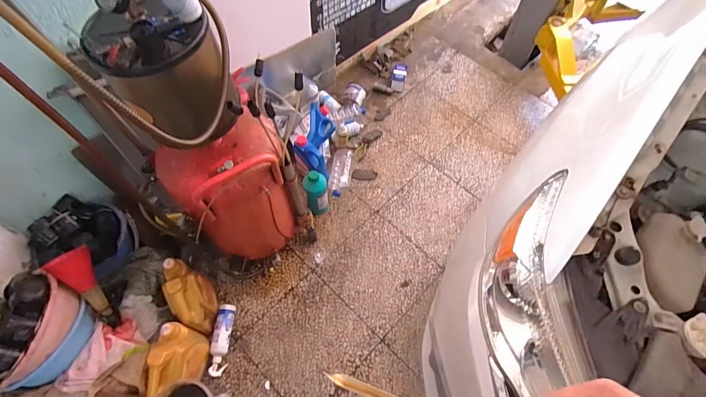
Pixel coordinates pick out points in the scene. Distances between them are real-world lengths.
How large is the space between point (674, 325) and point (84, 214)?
1573 millimetres

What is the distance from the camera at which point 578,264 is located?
1.889 feet

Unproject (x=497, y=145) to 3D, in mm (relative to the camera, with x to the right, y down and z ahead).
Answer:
(713, -260, 1795)

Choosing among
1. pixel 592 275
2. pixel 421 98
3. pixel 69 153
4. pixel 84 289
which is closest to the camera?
pixel 592 275

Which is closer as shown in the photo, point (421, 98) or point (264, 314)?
point (264, 314)

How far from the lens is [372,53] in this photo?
2.041 meters

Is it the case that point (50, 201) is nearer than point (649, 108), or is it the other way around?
point (649, 108)

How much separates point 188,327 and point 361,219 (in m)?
0.792

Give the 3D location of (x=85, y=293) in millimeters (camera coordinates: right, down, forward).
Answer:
(-804, 286, 1089)

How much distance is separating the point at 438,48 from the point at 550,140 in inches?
63.13

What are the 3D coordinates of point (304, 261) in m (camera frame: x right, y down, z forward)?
(-0.200, 0.263, 1.511)

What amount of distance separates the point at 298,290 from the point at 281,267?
120 mm

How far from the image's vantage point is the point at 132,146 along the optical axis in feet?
3.674

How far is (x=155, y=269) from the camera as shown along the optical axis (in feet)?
4.195

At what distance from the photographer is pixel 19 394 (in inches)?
39.47

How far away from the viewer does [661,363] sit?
538 mm

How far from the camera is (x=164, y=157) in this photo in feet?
3.430

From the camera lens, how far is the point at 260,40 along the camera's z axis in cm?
150.9

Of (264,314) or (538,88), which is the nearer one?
(264,314)

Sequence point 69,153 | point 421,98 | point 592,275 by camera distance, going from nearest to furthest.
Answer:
point 592,275 → point 69,153 → point 421,98

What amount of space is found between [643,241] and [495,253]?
0.296m

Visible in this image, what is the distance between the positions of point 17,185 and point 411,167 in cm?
148.6

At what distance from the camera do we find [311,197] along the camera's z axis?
1.497 m
